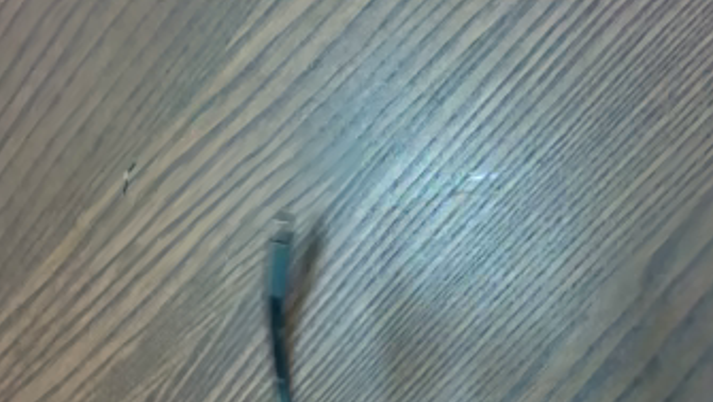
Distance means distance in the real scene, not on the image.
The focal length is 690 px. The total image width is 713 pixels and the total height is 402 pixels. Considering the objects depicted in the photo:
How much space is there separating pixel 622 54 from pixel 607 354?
101 millimetres

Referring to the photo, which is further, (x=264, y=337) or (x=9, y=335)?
(x=9, y=335)

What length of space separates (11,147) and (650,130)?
251mm

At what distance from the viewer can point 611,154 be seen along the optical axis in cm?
23.4

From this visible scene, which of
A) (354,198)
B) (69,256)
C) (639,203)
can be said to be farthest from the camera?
(69,256)

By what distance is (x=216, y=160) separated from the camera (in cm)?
26.9

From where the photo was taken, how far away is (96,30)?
0.287m

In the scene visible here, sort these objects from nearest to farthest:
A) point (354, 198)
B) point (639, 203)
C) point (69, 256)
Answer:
point (639, 203) < point (354, 198) < point (69, 256)

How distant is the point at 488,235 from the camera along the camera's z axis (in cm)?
24.2

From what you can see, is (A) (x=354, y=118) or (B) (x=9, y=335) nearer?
(A) (x=354, y=118)

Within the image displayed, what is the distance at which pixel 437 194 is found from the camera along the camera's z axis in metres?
0.247

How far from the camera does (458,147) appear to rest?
0.247 metres

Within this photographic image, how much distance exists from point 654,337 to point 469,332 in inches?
2.40

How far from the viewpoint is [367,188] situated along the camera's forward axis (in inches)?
9.99

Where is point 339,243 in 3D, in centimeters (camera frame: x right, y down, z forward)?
(-0.6, 1.6, 25.5)

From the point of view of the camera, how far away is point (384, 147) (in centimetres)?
25.3

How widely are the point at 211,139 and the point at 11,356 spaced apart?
0.416ft

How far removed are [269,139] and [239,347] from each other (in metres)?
0.080

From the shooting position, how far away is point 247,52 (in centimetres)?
26.9

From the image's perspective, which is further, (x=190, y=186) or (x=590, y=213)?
(x=190, y=186)

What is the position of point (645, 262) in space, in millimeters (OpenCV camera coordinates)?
(96, 21, 228)

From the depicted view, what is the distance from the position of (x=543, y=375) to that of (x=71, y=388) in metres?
0.187

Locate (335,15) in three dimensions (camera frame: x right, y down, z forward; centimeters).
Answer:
(-0.8, -6.8, 26.2)
